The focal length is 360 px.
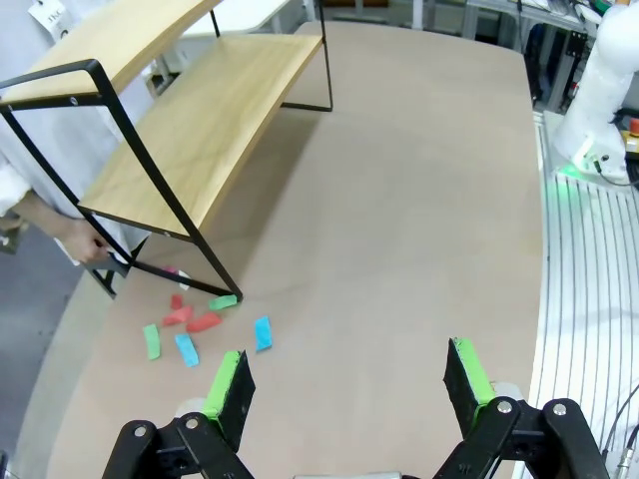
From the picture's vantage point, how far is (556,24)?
1.266 meters

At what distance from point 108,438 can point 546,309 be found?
0.738 m

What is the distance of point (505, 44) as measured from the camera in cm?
198.9

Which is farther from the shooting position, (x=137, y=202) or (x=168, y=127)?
(x=168, y=127)

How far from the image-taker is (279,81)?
18.22 inches

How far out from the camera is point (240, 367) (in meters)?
0.127

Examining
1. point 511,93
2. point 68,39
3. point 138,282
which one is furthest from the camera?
point 511,93

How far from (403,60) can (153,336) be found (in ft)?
2.469

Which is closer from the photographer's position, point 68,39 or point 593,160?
point 68,39

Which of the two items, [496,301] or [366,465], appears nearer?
[366,465]

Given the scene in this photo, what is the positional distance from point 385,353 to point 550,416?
0.354m

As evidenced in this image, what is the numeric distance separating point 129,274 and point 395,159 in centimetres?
47.3

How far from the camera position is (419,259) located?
0.484m

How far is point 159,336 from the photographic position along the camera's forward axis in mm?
460

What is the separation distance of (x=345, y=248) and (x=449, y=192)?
19.1 cm

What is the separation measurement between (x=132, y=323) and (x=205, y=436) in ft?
1.518

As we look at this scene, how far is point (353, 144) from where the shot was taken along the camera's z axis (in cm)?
60.9

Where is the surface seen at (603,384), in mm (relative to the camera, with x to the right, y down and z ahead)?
(501, 248, 472)

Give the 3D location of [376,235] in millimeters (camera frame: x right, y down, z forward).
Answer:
(77, -15, 510)

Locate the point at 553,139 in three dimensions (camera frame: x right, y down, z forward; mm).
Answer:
(581, -268, 757)

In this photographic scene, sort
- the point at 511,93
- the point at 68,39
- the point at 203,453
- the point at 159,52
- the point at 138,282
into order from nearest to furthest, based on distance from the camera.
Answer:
the point at 203,453, the point at 159,52, the point at 68,39, the point at 138,282, the point at 511,93

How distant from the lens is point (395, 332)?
0.436 meters

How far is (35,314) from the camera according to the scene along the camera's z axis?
1.501m
